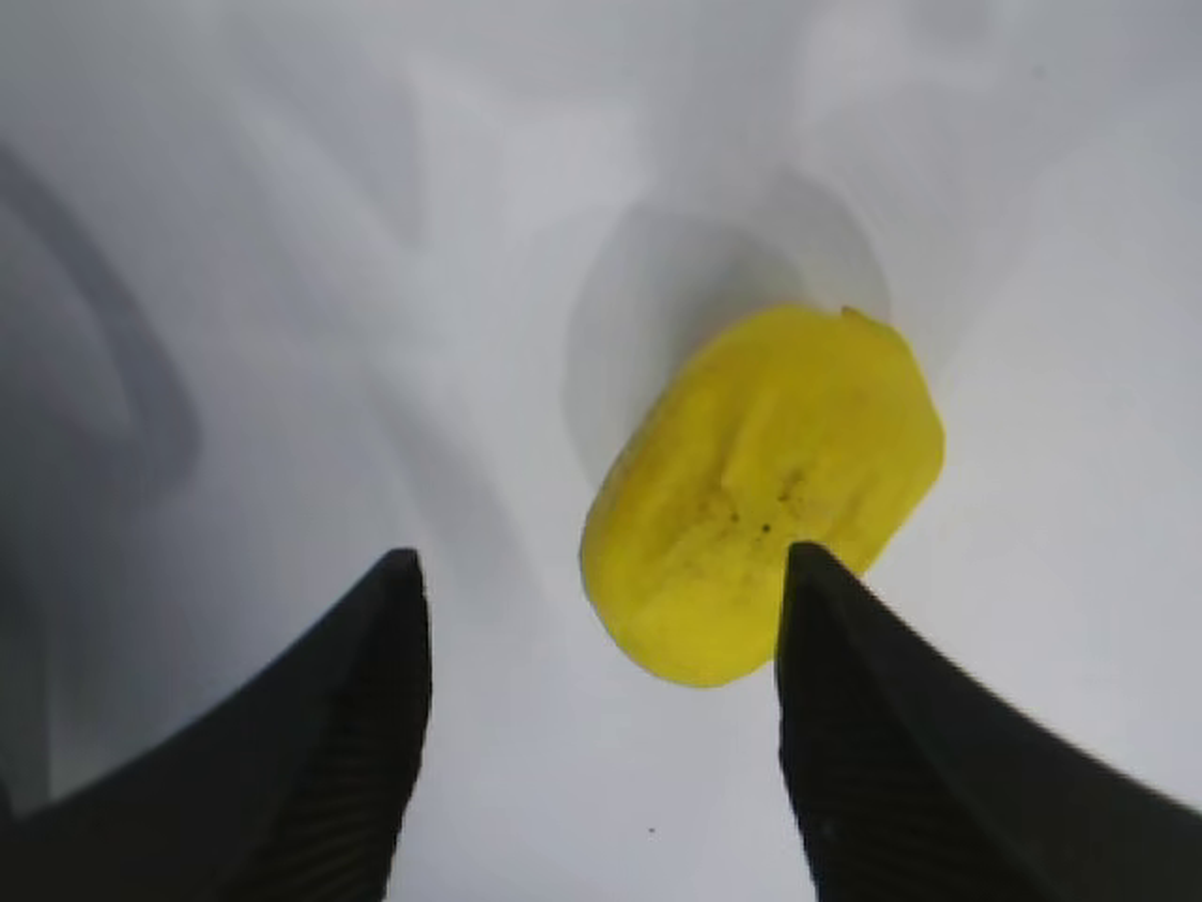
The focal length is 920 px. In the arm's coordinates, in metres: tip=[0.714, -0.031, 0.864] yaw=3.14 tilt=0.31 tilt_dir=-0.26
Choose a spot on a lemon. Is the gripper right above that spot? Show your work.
Lemon: at (795, 431)
Spot straight below the gripper: (648, 512)
Gap right in the picture ≈ 0.022 m
Gap up in the picture ≈ 0.016 m
Picture right, in the arm's axes = (cos(yaw), sin(yaw)) = (cos(3.14), sin(3.14)) = (-1.000, 0.002)
Picture up, in the arm's axes = (-sin(yaw), cos(yaw)) = (-0.002, -1.000)
Move = gap right × picture right + gap up × picture up = 0.022 × (-1.000, 0.002) + 0.016 × (-0.002, -1.000) = (-0.022, -0.016) m
New position = tip + move = (0.714, -0.031) + (-0.022, -0.016) = (0.692, -0.047) m
Distance to move = √((-0.022)² + (-0.016)²) = 0.027 m
Lined up (within 0.02 m)? 0.027 ≥ 0.02, so no
